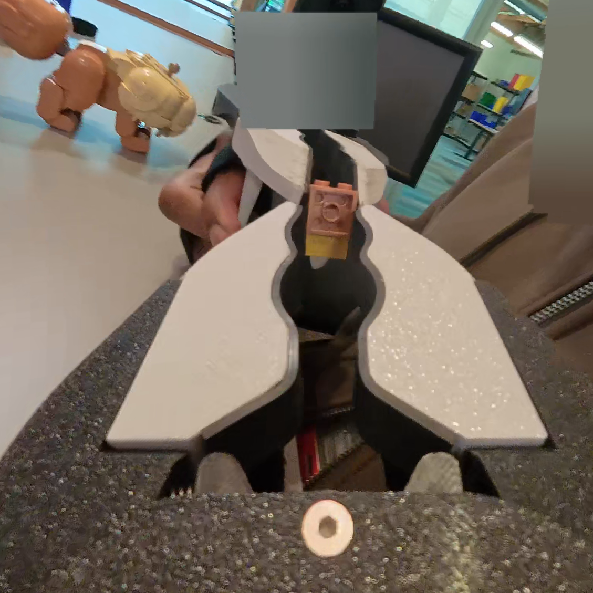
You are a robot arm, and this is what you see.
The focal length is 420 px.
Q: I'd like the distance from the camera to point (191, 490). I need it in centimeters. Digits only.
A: 7.0
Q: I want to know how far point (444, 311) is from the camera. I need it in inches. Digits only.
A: 3.3
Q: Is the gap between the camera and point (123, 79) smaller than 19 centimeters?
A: No.
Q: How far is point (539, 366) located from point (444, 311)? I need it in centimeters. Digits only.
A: 2.0
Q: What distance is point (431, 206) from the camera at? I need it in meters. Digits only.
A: 0.361
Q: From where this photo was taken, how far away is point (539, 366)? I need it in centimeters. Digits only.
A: 7.4
